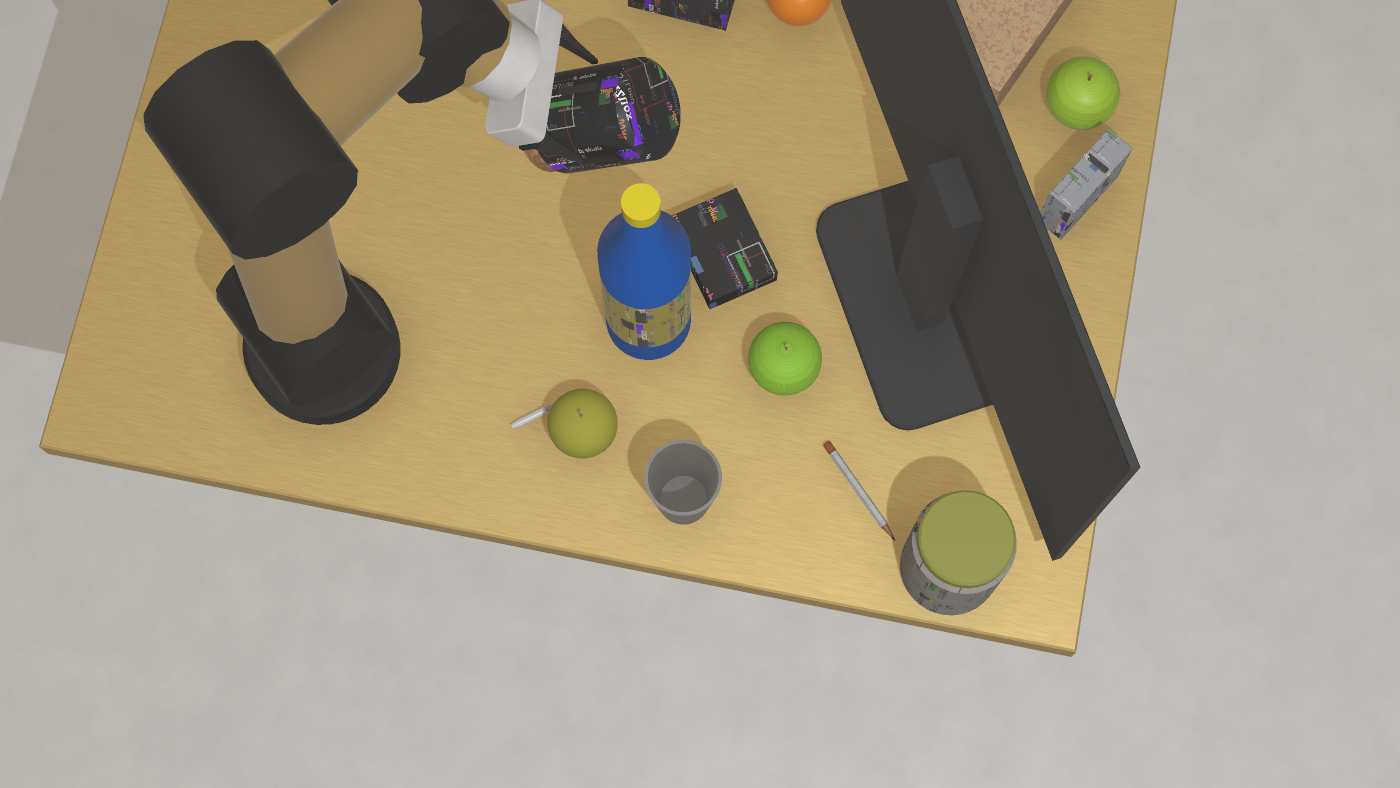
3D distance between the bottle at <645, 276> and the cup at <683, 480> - 0.24 m.
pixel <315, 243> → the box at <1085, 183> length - 0.69 m.
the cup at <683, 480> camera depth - 1.88 m.
